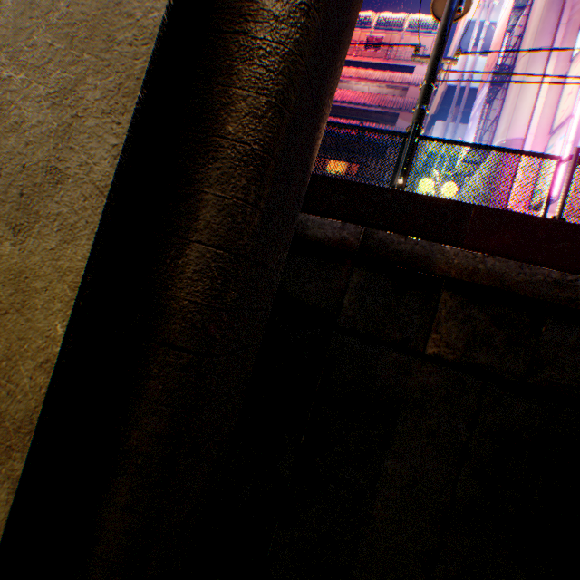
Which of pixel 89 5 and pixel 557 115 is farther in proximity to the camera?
pixel 557 115

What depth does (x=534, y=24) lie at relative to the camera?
46.4ft

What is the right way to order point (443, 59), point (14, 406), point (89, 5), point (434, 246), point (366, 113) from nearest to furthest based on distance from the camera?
point (14, 406)
point (89, 5)
point (434, 246)
point (443, 59)
point (366, 113)

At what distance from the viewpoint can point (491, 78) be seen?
49.8 ft

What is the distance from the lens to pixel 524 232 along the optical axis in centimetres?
390

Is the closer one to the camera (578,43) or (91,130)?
(91,130)

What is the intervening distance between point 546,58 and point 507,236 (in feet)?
54.3

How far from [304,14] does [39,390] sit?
325 cm

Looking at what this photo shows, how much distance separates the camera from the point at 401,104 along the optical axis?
16469mm

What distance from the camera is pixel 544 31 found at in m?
13.7

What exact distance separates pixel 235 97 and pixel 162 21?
0.59 m

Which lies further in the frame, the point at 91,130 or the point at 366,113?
the point at 366,113

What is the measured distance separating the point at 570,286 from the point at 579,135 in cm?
1488

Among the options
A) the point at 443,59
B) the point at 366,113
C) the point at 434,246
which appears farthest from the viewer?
the point at 366,113

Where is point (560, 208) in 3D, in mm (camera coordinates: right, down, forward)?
(3921, -1176, 4203)

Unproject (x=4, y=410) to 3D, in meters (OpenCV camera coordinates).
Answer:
(-1.88, 0.80, 1.91)

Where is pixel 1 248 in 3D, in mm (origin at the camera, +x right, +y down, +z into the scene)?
(-2024, -289, 2033)

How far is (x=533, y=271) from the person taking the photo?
11.5ft

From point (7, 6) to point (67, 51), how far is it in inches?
30.6

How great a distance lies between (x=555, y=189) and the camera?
11.5m

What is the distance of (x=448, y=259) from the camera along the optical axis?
12.2ft

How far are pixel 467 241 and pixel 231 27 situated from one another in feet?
12.1

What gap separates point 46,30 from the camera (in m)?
2.11
